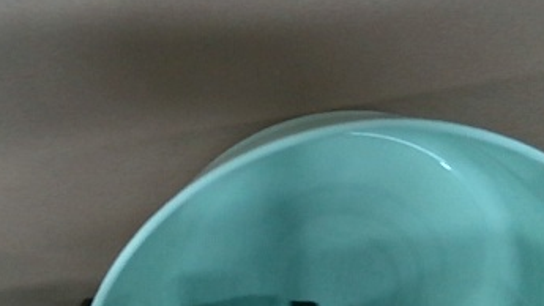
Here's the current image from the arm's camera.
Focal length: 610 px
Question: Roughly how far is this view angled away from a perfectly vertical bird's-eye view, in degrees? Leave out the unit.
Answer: 22

